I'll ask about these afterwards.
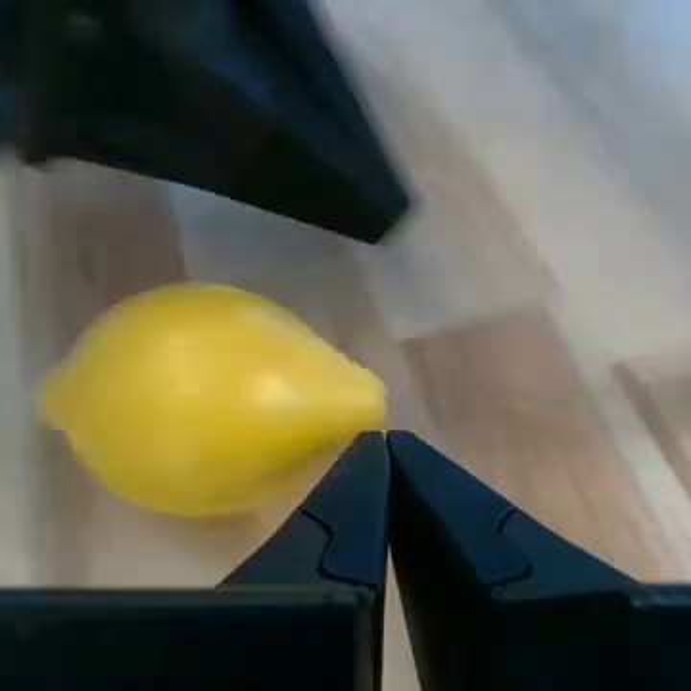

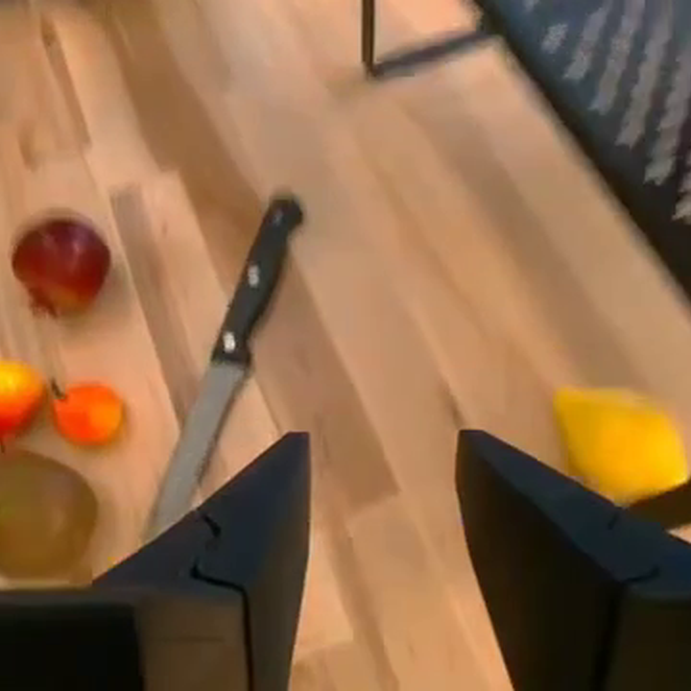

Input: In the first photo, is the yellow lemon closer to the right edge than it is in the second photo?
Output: No
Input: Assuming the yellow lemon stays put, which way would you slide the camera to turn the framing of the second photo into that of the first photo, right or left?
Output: Right
